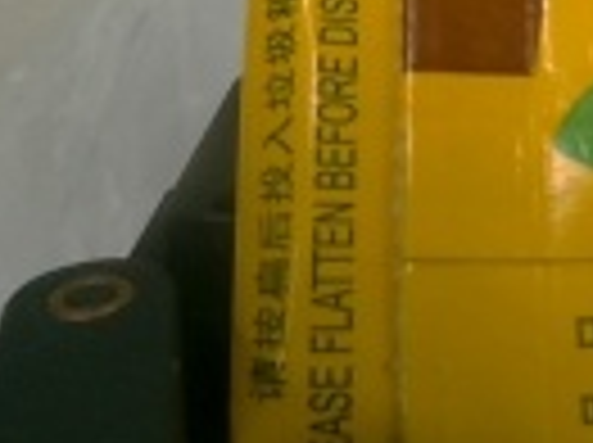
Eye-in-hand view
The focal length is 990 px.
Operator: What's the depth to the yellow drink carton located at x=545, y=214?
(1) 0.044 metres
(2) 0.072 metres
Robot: 2
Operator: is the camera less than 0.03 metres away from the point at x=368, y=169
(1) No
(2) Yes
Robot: 1
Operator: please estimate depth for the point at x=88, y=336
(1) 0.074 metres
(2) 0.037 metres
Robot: 1
